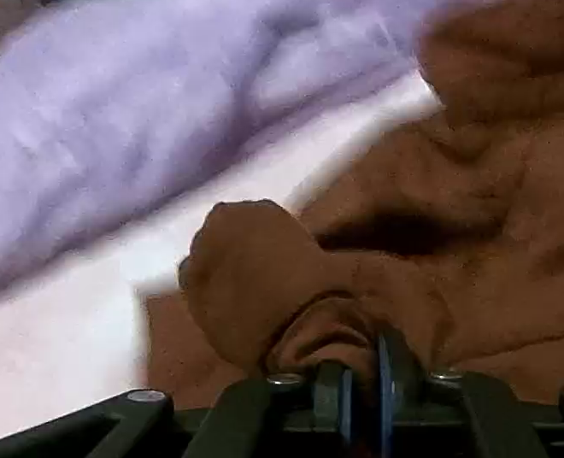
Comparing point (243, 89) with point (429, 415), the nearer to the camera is point (429, 415).
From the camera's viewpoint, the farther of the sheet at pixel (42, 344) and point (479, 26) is the sheet at pixel (42, 344).
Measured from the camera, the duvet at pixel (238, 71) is 506 mm away.
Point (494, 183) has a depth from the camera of 226 mm.
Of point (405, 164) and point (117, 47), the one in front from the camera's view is point (405, 164).
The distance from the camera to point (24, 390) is 408 mm.
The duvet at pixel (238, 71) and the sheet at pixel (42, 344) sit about 262 mm from each other.
